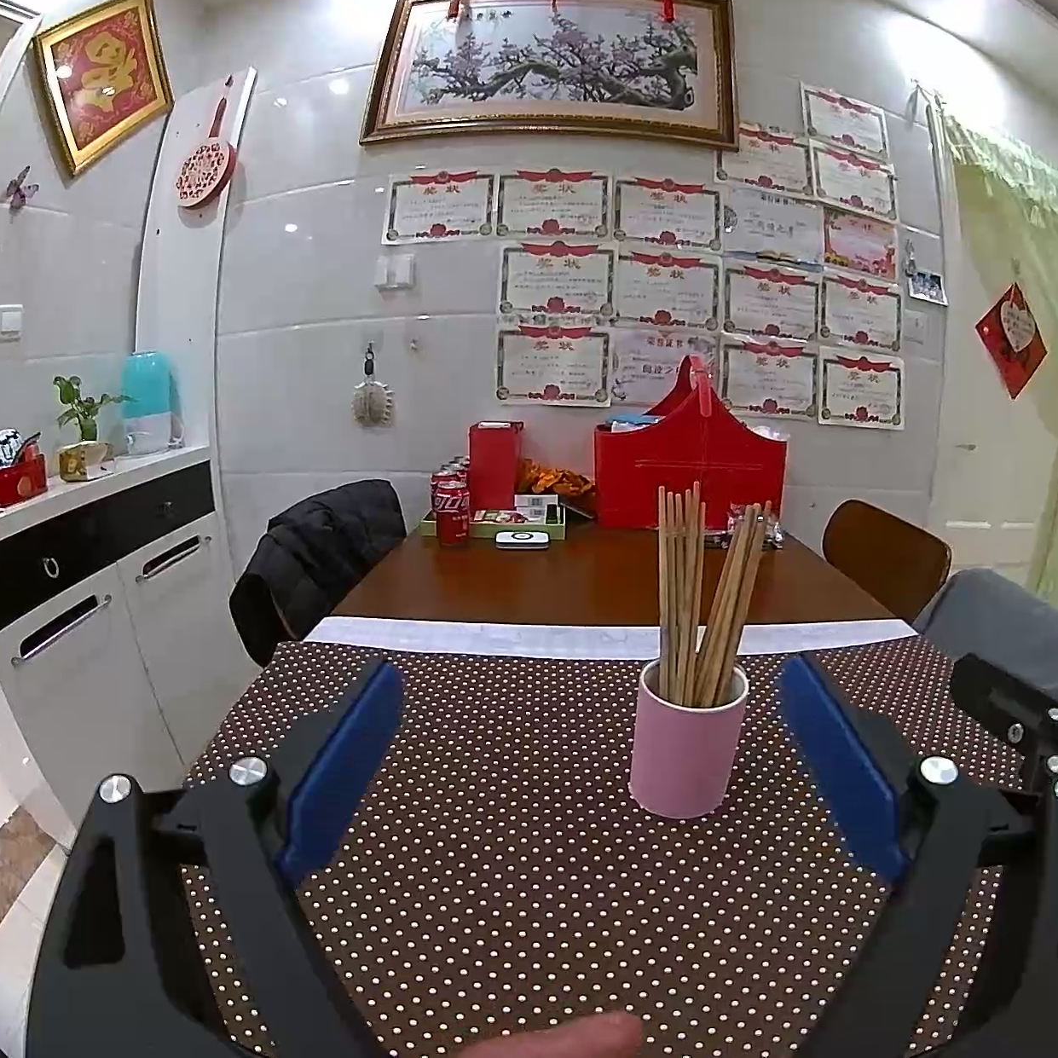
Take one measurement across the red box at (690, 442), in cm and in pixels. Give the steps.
Physical size ≈ 40.9 cm
Edges: (594, 442), (785, 442)
Apparent size = 785 - 594 = 191 px
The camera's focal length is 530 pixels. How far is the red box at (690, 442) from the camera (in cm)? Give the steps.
Depth = focal length * physical size / apparent size = 530 * 40.9 / 191 = 113.5 cm
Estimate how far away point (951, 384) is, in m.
1.246
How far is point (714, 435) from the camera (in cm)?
104.7
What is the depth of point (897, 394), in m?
1.244
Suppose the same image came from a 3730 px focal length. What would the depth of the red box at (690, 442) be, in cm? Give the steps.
Depth = focal length * physical size / apparent size = 3730 * 40.9 / 191 = 798.7 cm
